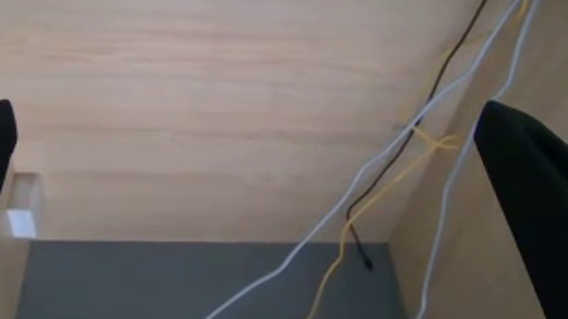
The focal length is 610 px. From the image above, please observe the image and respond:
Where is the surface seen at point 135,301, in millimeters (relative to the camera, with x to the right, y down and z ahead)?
(-268, 256, 1063)

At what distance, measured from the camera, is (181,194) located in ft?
3.49

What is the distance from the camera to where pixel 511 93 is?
872mm

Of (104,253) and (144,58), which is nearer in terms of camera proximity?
(144,58)

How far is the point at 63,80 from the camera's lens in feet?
2.72

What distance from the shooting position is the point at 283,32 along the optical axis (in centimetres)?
83.7

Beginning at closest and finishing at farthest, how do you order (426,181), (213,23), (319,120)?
(213,23), (319,120), (426,181)

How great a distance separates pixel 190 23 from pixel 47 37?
0.634 feet

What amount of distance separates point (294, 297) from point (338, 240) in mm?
151

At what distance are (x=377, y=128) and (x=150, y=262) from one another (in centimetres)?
47.7

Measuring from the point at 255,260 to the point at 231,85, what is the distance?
1.307 feet

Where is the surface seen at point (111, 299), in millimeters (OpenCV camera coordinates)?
(-310, 252, 1057)

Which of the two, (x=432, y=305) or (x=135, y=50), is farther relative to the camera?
(x=432, y=305)

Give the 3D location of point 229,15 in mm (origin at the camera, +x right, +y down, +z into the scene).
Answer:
(-75, -190, 803)

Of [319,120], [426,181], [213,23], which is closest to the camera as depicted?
[213,23]

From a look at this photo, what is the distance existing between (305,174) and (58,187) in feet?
1.40

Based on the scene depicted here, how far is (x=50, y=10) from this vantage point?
0.74 m

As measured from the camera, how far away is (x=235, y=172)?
1.04 metres

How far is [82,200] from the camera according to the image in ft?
3.41

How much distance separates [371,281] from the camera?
1.18 metres

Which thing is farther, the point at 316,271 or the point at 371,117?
the point at 316,271

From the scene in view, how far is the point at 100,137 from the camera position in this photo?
0.93 metres

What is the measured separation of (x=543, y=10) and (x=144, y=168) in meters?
0.62
